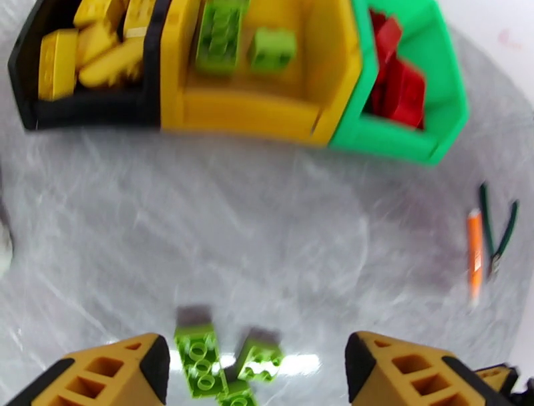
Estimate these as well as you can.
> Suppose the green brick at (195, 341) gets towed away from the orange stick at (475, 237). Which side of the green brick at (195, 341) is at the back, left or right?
Right.
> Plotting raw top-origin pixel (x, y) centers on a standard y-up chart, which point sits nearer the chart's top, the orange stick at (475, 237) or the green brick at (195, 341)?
The green brick.
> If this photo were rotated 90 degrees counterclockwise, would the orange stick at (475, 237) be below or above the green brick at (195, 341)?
Above.
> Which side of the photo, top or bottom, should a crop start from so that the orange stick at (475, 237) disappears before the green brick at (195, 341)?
Top.
